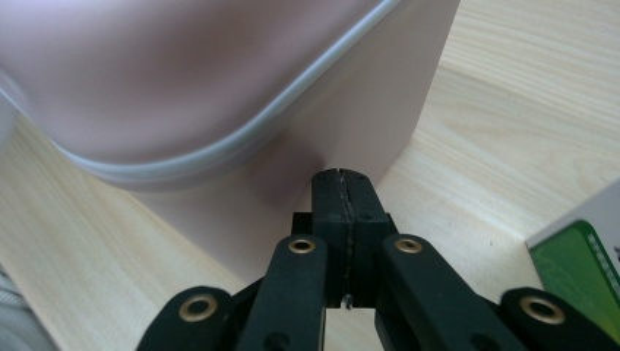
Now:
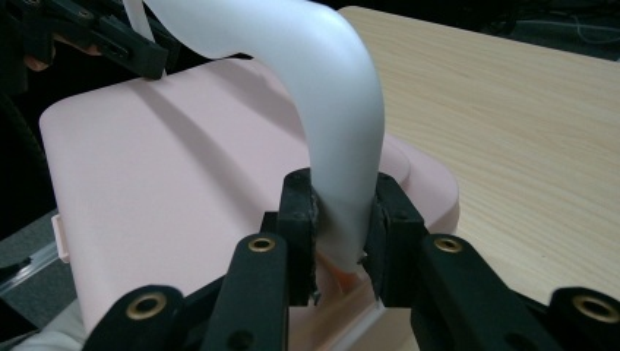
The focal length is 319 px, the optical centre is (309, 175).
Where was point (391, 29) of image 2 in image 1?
out of view
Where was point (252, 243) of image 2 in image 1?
on the gripper
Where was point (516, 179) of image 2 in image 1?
[474, 26]
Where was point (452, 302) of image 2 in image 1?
on the gripper
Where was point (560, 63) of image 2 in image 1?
out of view
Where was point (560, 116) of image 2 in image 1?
out of view
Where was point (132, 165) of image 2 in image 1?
out of view
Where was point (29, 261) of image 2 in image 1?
out of view
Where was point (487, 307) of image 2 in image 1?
on the gripper
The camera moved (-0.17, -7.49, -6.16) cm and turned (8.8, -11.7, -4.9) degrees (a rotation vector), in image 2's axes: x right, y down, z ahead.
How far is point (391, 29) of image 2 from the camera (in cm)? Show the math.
Same point in image 1: out of view, so can't triangulate
Estimated depth: about 55.4 cm
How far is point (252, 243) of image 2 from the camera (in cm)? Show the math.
Same point in image 1: it moves with the camera, so can't triangulate
Estimated depth: about 7.0 cm
